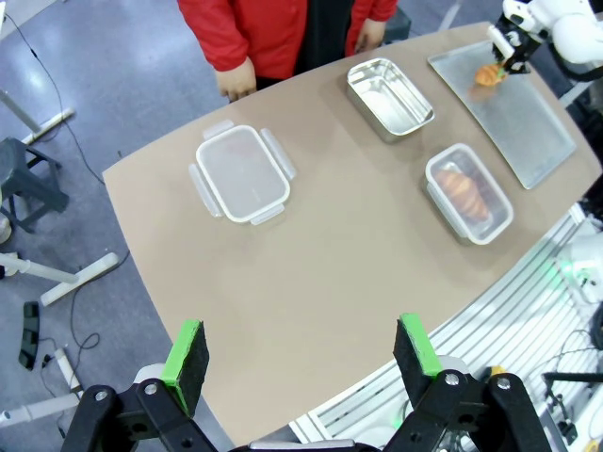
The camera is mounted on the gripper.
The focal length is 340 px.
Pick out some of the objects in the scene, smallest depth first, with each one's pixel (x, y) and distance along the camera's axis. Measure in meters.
clear plastic container: [481, 230]; 0.630 m
clear plastic lid: [244, 177]; 0.631 m
stainless steel container: [394, 107]; 0.704 m
silver metal tray: [522, 125]; 0.733 m
dark gray stool: [17, 158]; 1.051 m
dark gray stool: [398, 28]; 1.397 m

